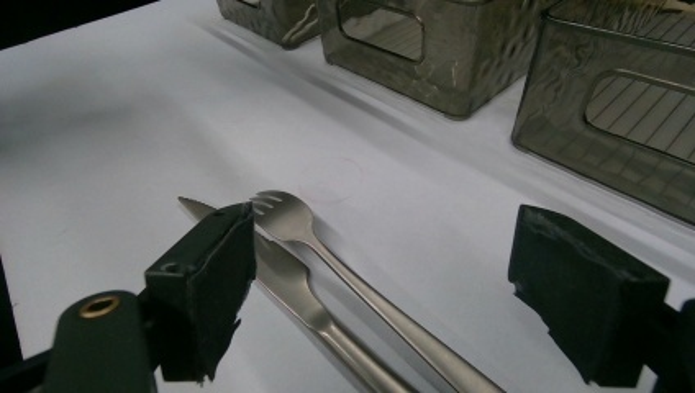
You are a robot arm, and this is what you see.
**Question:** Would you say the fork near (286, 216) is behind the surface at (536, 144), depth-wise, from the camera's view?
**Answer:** no

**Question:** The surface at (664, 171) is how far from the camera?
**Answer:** 16.1 cm

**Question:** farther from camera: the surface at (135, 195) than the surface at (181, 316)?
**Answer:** yes

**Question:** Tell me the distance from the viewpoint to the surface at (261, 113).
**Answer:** 27.5 cm

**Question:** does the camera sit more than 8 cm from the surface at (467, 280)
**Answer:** yes

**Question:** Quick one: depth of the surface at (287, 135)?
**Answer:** 25.2 cm

